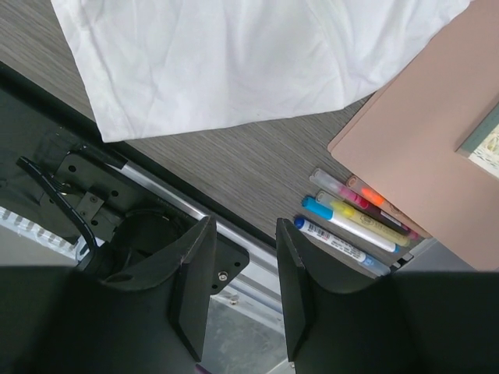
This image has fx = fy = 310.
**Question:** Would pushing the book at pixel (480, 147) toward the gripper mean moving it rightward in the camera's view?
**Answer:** no

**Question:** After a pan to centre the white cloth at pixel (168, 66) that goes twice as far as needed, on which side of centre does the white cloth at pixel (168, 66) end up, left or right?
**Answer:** right

